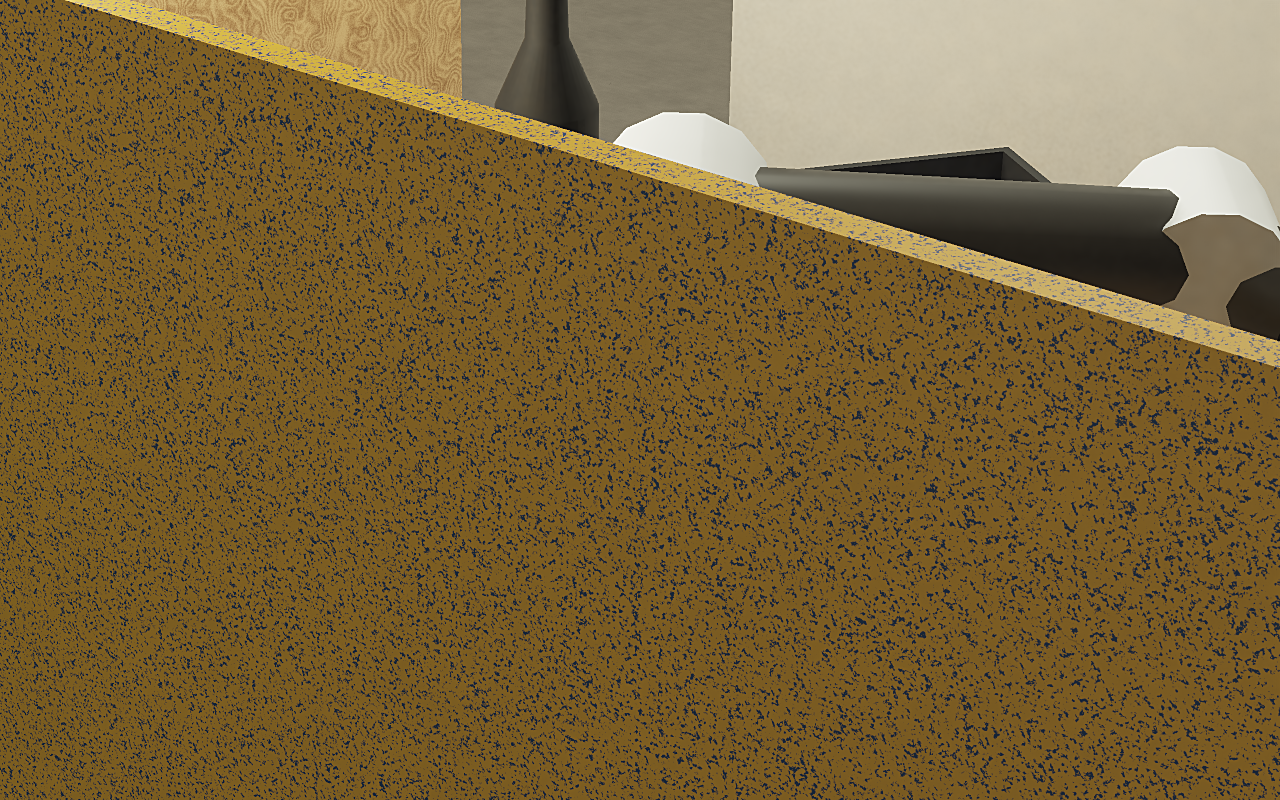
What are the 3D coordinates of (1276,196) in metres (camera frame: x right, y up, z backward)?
(0.497, 0.159, -2.082)

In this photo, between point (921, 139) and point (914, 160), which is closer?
point (914, 160)

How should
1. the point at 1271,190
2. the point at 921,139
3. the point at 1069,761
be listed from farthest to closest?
the point at 921,139 → the point at 1271,190 → the point at 1069,761

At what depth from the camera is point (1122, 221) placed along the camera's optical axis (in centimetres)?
141.3

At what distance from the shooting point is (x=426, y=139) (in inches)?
45.26

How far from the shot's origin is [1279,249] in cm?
142.7

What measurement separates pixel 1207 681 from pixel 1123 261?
0.456 metres

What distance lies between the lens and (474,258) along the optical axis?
3.795ft

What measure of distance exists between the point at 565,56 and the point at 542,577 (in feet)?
2.527

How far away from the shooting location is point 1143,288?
1427mm

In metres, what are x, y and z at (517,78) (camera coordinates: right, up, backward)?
(-0.088, 0.230, -1.904)

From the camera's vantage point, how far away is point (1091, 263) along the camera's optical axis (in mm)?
1400

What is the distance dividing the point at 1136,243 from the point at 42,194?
568mm

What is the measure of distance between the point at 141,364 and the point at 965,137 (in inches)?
42.20

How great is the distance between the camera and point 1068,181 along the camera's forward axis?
219.5cm

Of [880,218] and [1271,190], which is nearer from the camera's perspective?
[880,218]

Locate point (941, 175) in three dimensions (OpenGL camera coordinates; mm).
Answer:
(215, 160, -1900)

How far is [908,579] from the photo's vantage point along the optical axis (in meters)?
1.067

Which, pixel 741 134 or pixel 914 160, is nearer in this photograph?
pixel 741 134

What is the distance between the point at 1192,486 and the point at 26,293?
659mm

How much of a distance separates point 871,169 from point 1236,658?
93.6 cm

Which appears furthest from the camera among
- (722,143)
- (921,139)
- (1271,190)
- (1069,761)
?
(921,139)

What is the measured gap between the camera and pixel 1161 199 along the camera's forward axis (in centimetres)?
144.1
